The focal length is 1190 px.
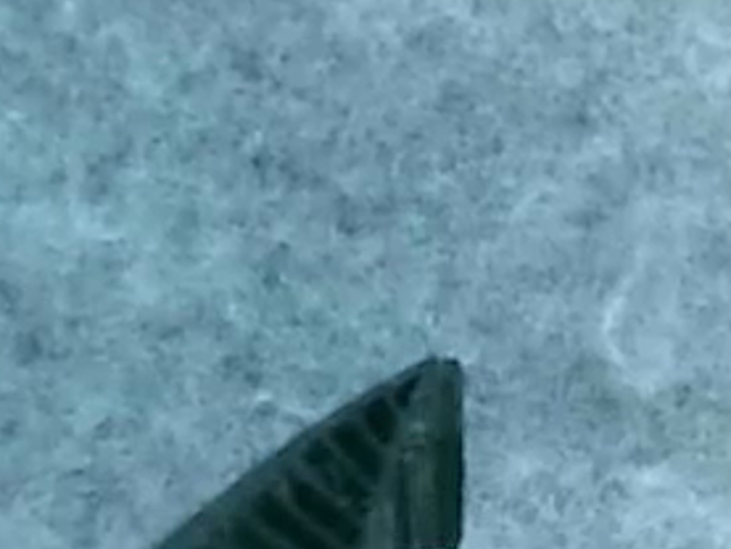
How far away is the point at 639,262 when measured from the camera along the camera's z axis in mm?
130

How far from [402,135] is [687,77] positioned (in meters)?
0.03

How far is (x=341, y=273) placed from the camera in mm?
134

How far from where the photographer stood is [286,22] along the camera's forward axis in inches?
5.24

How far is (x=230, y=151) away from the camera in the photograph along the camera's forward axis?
13.5 cm

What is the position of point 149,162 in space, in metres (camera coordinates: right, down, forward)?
(-0.023, -0.012, 0.136)

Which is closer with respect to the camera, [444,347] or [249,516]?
[249,516]

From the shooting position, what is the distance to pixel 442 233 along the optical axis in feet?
0.43

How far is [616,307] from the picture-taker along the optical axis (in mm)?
131

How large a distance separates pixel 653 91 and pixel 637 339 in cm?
2.8

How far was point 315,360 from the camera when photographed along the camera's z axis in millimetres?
135

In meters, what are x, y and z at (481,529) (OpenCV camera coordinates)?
(0.013, 0.028, 0.134)

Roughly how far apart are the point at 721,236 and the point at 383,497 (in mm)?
50

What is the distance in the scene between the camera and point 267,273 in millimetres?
135

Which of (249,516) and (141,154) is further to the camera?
(141,154)

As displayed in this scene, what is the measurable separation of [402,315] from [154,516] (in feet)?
0.11

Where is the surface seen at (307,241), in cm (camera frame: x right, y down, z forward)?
(-0.6, -0.4, 13.4)

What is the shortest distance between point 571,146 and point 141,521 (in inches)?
2.45

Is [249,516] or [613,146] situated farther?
[613,146]

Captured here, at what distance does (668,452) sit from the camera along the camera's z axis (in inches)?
5.18
